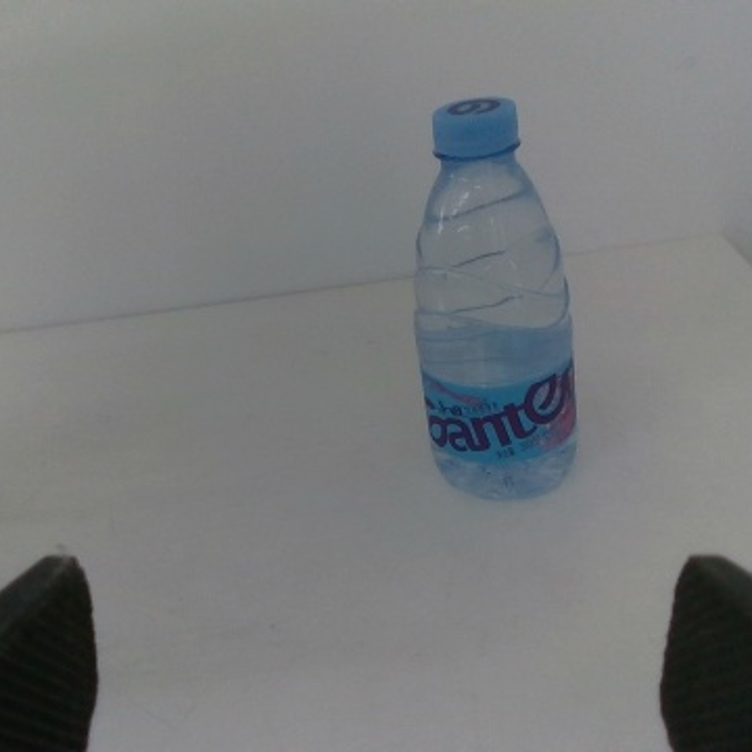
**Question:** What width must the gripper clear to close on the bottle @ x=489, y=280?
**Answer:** roughly 63 mm

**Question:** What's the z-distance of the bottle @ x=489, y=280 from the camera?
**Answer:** roughly 366 mm

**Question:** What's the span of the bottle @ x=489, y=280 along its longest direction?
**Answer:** roughly 165 mm

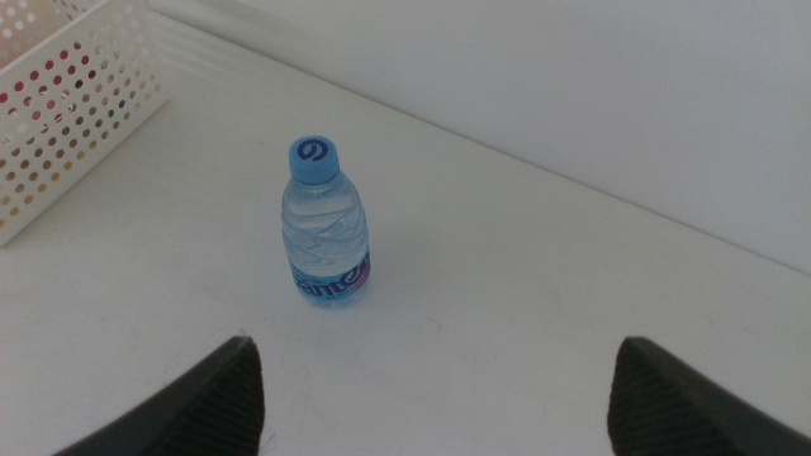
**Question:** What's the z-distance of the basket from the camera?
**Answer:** roughly 522 mm

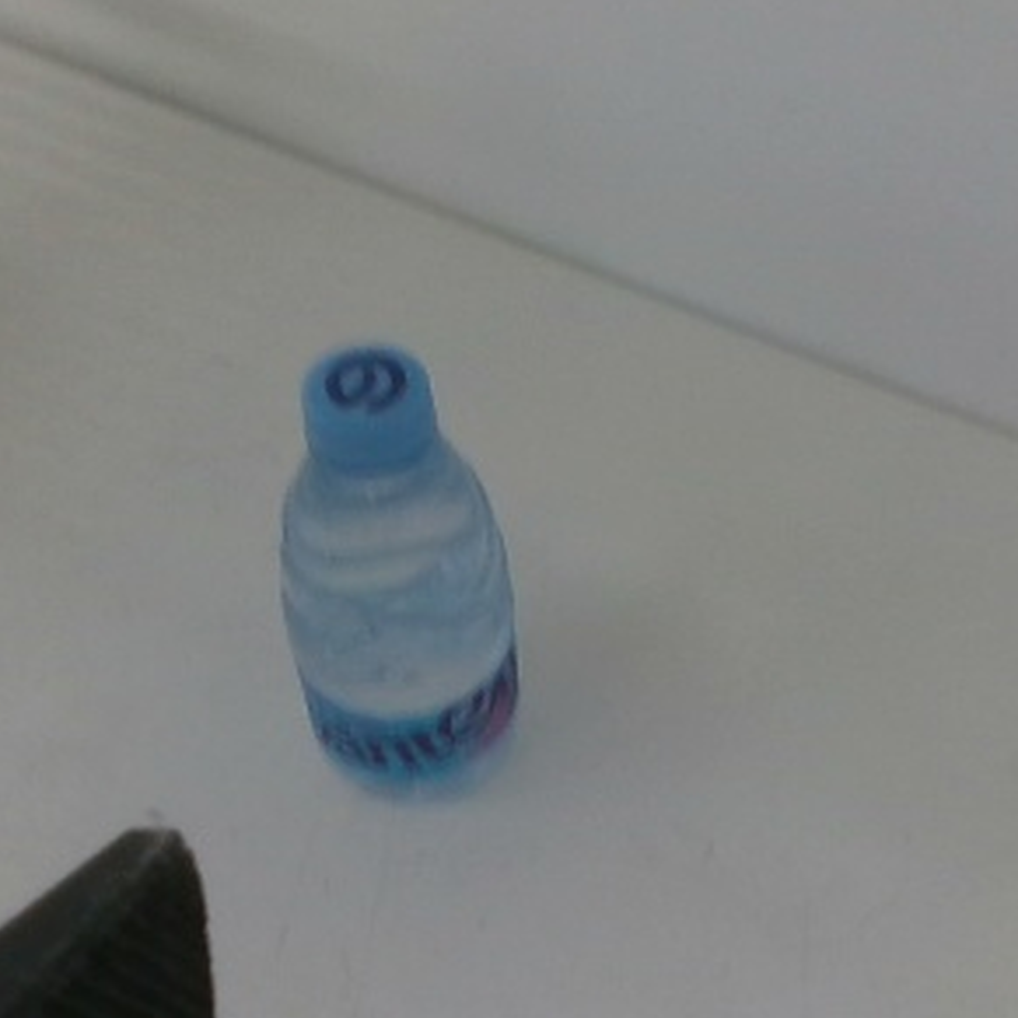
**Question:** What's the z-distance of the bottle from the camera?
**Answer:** roughly 406 mm

